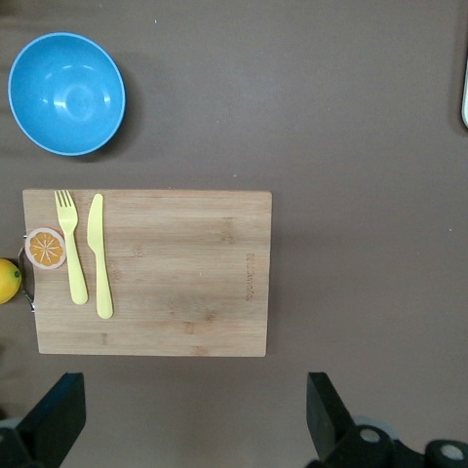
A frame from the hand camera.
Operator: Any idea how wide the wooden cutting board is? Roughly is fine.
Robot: 321 millimeters
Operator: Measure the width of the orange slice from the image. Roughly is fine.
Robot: 55 millimeters
